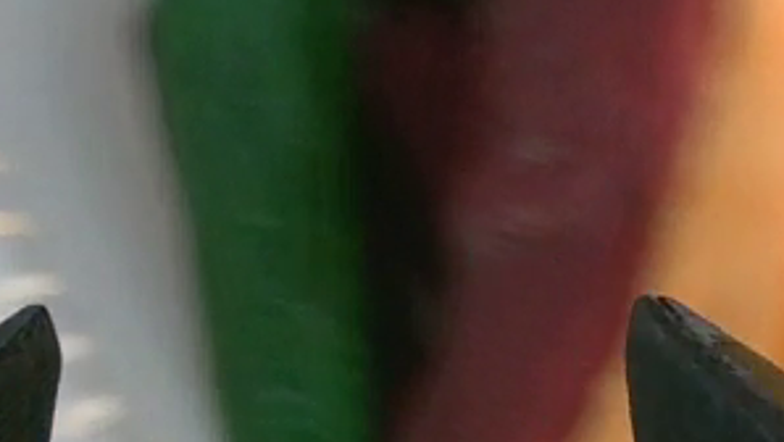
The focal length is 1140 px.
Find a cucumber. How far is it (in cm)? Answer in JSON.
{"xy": [251, 9], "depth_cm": 23.4}
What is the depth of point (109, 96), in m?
0.243
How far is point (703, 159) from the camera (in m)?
0.200
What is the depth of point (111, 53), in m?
0.247
